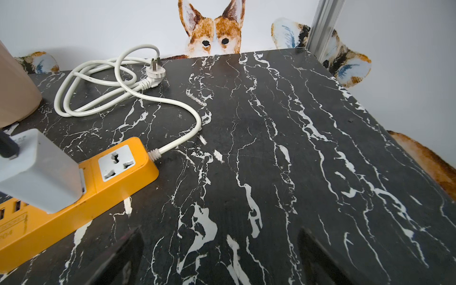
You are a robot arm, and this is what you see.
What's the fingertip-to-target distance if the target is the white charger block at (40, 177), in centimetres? Approximately 14.2 centimeters
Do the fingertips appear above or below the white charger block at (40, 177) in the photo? Below
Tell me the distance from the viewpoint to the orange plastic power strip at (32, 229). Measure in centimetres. Approximately 13.8 centimeters
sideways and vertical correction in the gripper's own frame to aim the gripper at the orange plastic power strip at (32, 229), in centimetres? Left 16.5 centimeters, then down 3.5 centimeters
